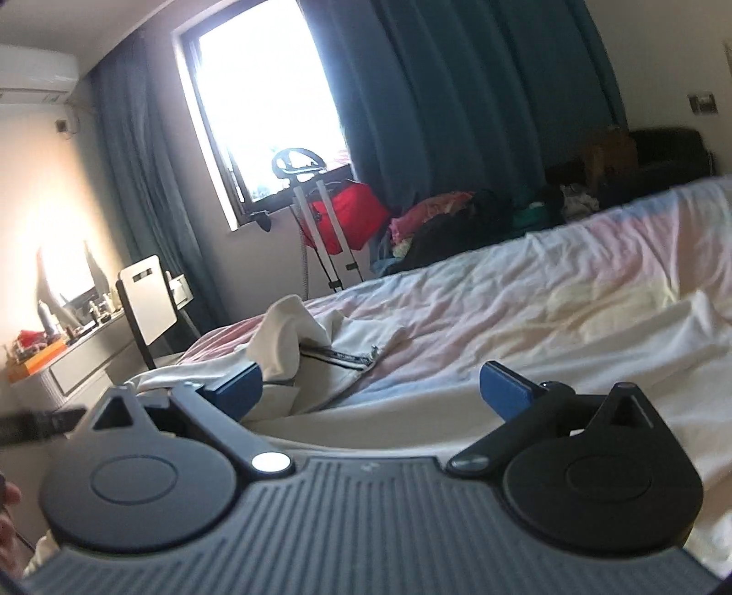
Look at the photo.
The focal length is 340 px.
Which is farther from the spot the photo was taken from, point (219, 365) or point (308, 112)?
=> point (308, 112)
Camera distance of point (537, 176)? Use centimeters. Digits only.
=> 148
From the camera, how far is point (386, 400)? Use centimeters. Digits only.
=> 35
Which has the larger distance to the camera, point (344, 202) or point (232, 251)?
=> point (232, 251)
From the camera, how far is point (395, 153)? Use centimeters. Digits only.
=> 155
